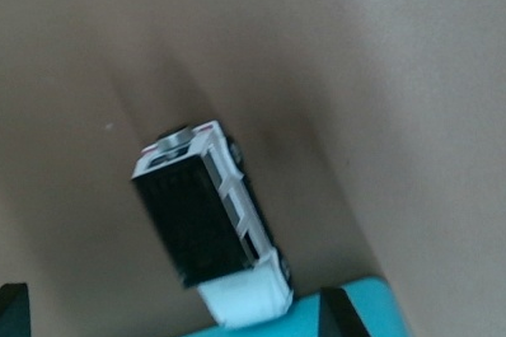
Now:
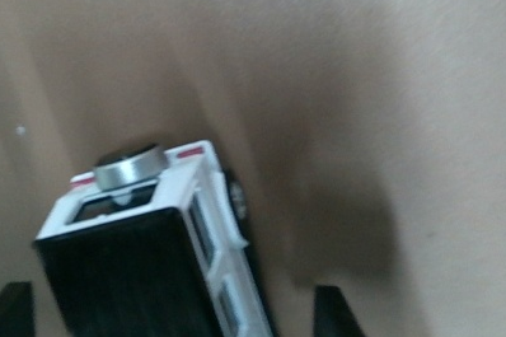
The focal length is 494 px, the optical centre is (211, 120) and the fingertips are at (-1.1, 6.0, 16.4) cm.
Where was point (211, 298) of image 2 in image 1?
[221, 199]
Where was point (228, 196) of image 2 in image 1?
[229, 150]
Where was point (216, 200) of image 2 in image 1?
[222, 152]
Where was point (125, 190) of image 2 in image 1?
[173, 150]
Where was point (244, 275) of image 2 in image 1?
[243, 192]
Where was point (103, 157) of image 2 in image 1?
[160, 134]
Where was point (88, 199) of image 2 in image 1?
[154, 157]
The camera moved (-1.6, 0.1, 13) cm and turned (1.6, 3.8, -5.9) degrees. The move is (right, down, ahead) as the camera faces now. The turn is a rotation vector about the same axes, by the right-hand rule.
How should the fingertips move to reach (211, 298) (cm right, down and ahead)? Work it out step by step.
Same point in image 1: (221, 199)
Lens distortion: small
Corrected for the turn = (221, 199) rotated by (-1.6, -3.8, 5.9) degrees = (179, 212)
Shift in y = 212 - 298 = -86 px
Pixels from centre = 212 - 120 = 92 px
Depth = (focal length · move down - pixels from centre · move ahead) / shift = (494 · 0.1 - 92 · 13) / (-86) = (49.4 - 1196) / (-86) = -1146.6 / (-86) = 13.3 cm
Right of the camera = (x - centre x) · depth / focal length = (211 - 211) · 13.3 / 494 = 0.0 cm
Down from the camera = (y - centre y) · depth / focal length = (298 - 120) · 13.3 / 494 = 4.8 cm
Offset = (right, down, depth) - fingertips = (0.0, 4.8, 13.3) - (-1.1, 6.0, 16.4) = (1.1, -1.2, -3.1) cm
Would the fingertips close on that exact spot? maybe
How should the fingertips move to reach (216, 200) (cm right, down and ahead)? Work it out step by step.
Same point in image 1: (222, 152)
Lens distortion: small
Corrected for the turn = (222, 152) rotated by (-1.6, -3.8, 5.9) degrees = (185, 165)
Shift in y = 165 - 200 = -35 px
Pixels from centre = 165 - 120 = 45 px
Depth = (focal length · move down - pixels from centre · move ahead) / shift = (494 · 0.1 - 45 · 13) / (-35) = (49.4 - 585) / (-35) = -535.6 / (-35) = 15.3 cm
Right of the camera = (x - centre x) · depth / focal length = (216 - 211) · 15.3 / 494 = 0.2 cm
Down from the camera = (y - centre y) · depth / focal length = (200 - 120) · 15.3 / 494 = 2.5 cm
Offset = (right, down, depth) - fingertips = (0.2, 2.5, 15.3) - (-1.1, 6.0, 16.4) = (1.3, -3.5, -1.1) cm
Would the fingertips close on that exact spot? no
